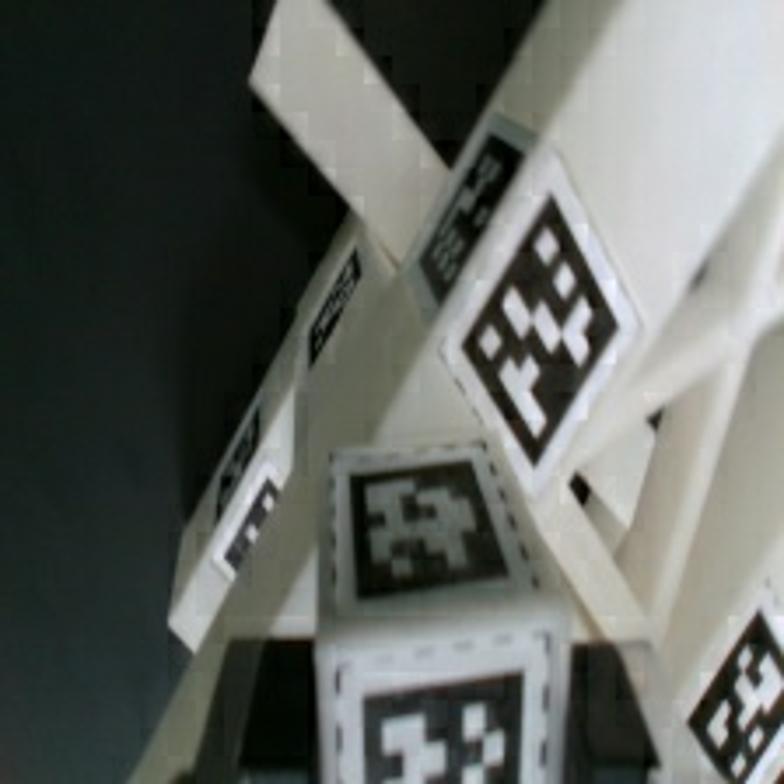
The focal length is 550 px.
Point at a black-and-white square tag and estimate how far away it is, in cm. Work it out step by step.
Position in the image: (547, 323)
Edge pixels: (468, 287), (613, 363)
Apparent span = √((613 - 468)² + (363 - 287)²) = 164 px
True span ≈ 2.7 cm
Depth = focal length · true span / apparent span = 550 · 2.7 / 164 = 9.1 cm
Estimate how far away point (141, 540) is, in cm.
19.7
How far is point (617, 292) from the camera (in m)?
0.093
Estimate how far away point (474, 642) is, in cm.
6.2
